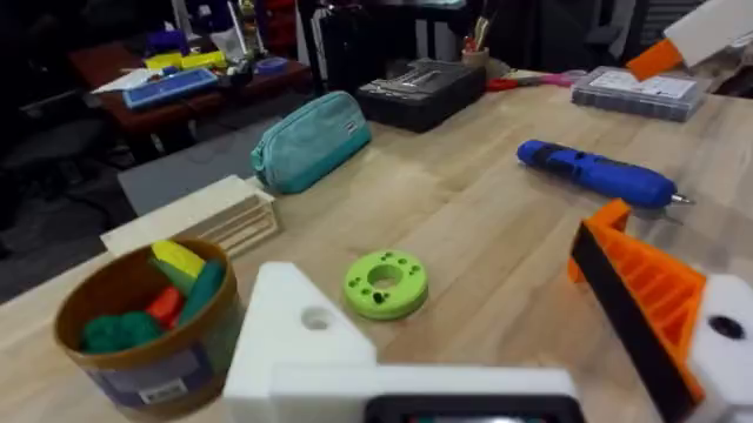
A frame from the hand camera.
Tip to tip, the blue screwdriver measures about 8.1 in.
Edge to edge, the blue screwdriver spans 1.8 in.
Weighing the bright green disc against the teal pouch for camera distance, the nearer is the bright green disc.
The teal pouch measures 4.3 in across.
